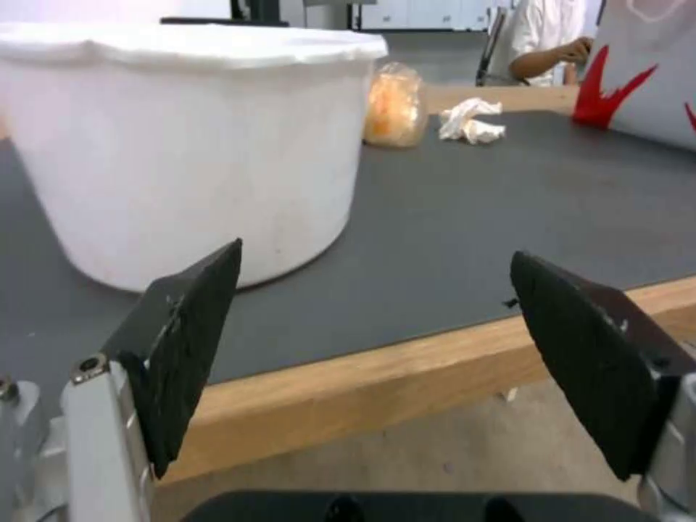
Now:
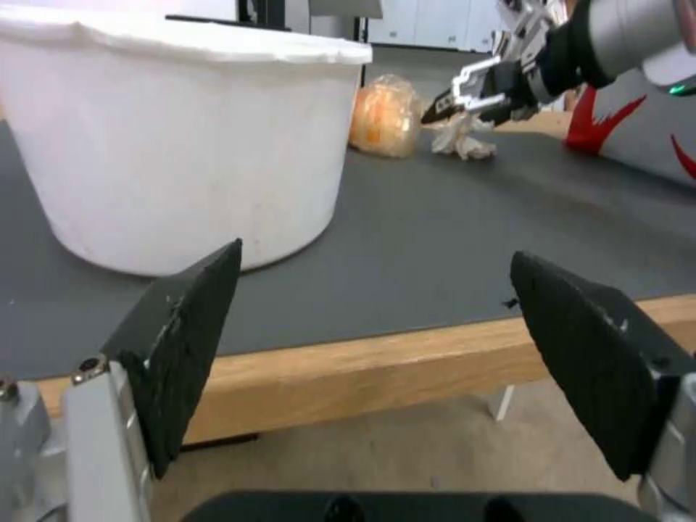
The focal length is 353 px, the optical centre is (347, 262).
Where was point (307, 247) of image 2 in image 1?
[324, 250]
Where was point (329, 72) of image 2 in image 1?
[346, 70]
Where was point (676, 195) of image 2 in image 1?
[693, 165]
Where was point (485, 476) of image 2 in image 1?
[498, 458]
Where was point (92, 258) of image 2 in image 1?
[107, 280]
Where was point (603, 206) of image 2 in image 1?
[619, 183]
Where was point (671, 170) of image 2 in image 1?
[686, 139]
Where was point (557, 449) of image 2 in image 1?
[569, 425]
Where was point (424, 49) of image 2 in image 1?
[419, 31]
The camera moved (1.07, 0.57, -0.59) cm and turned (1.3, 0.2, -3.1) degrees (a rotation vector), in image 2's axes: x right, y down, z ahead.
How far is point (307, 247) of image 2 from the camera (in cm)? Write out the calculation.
Same point in image 1: (324, 250)
Lens distortion: small
With the camera's turn undone = (324, 250) rotated by (-1.3, -0.2, 3.1) degrees = (323, 257)
Disparity in x = 323 - 307 = 16 px
Pixels from centre = 323 - 347 = -24 px
Depth = (focal length * move right - pixels from centre * move ahead) / disparity = (353 * 1.07 - (-24) * (-0.59)) / 16 = (377.71 - 14.16) / 16 = 363.55 / 16 = 22.7 cm
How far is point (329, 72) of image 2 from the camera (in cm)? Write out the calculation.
Same point in image 1: (346, 70)
Lens distortion: small, but non-square pixels can throw off triangulation
Depth ~ 17.0 cm
